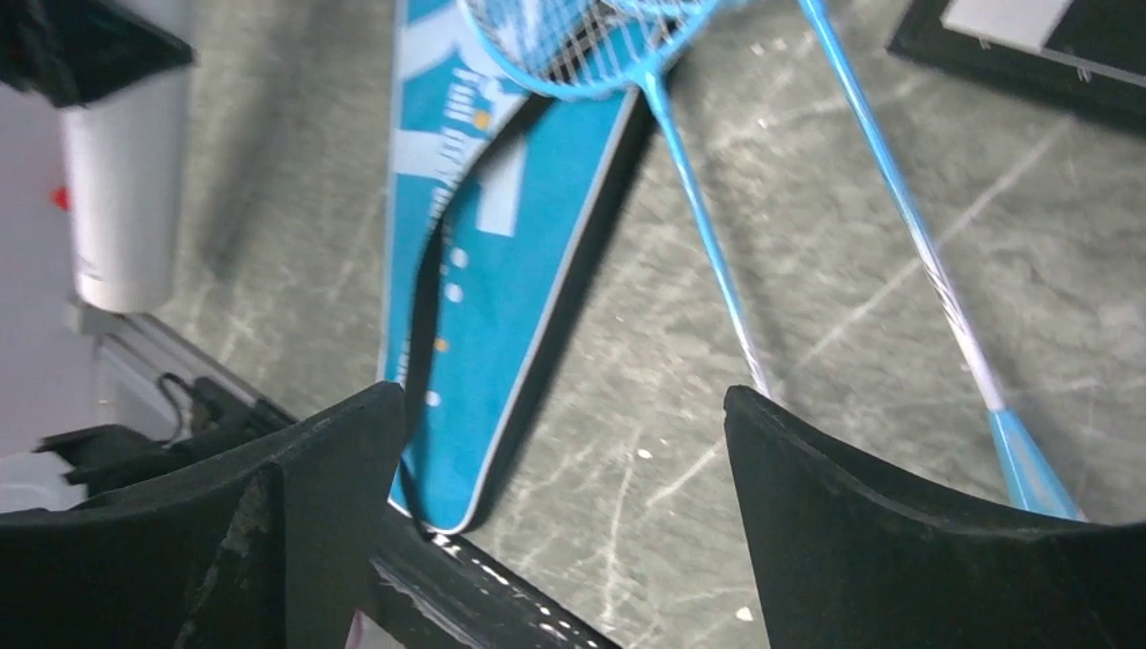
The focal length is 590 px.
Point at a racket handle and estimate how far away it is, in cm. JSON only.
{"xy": [1037, 490], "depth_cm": 23.7}
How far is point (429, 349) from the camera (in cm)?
40.1
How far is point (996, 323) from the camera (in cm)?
25.7
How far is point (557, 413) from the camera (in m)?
0.377
